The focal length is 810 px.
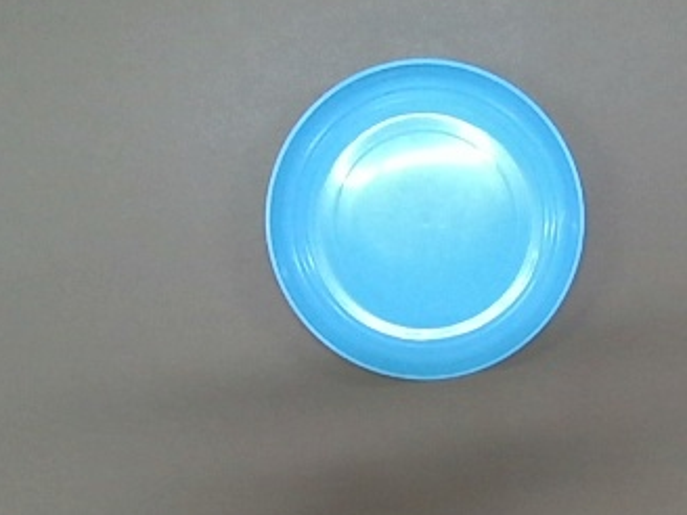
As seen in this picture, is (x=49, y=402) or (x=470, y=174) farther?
(x=49, y=402)

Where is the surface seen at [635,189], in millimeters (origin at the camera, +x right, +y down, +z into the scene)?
(189, -44, 517)

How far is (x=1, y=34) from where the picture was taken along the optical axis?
542 mm

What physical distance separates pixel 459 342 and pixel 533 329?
0.048 metres

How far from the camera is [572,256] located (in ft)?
1.646

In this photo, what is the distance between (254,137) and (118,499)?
0.262 meters

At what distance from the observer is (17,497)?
56.4 cm

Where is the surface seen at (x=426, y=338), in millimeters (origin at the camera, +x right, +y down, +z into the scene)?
(54, 53, 525)

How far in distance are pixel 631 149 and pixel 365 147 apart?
171 millimetres

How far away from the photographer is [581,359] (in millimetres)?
527

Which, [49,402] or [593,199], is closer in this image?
[593,199]

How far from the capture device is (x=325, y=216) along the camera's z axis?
1.722 ft

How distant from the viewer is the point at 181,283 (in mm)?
544

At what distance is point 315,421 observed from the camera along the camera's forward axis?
0.544m

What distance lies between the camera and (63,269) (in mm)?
550

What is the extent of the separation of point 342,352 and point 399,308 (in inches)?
1.85

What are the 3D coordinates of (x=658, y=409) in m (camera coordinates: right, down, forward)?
(0.214, 0.102, 0.525)

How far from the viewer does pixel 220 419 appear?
0.549 metres

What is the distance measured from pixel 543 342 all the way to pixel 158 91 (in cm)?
29.4

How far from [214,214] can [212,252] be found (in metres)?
0.024
